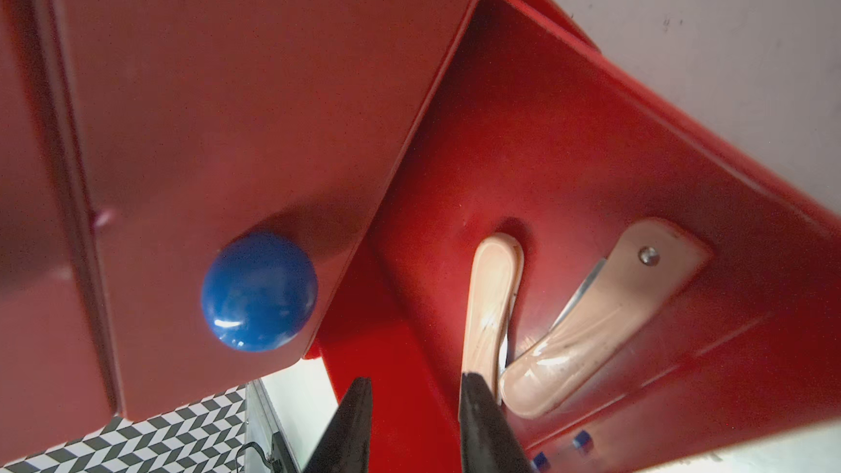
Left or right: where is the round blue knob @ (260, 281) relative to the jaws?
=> left
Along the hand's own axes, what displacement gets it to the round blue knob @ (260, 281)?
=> left by 3.9 cm, up by 3.0 cm and forward by 0.6 cm
